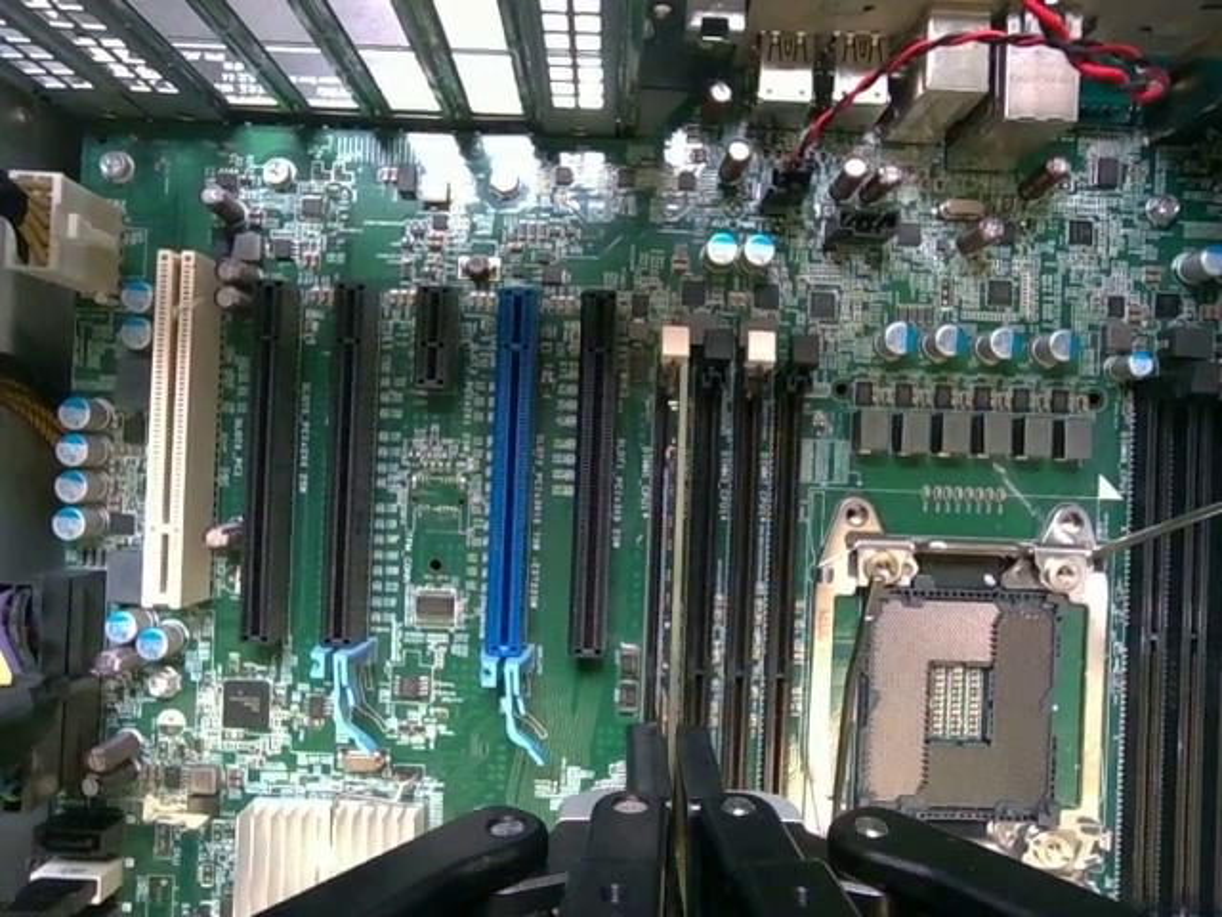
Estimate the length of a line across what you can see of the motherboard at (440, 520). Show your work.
True size ≈ 27.0 cm
Edges: (58, 523), (1127, 515)
Apparent size = √((1127 − 58)² + (523 − 515)²) = 1069 px
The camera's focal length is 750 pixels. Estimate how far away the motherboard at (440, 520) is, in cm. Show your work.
Distance = focal length × true size / apparent size = 750 × 27.0 / 1069 = 18.9 cm
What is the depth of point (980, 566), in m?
0.192
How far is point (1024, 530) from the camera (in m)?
0.193
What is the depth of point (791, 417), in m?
0.191
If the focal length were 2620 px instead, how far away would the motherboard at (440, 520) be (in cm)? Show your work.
Distance = focal length × true size / apparent size = 2620 × 27.0 / 1069 = 66.2 cm
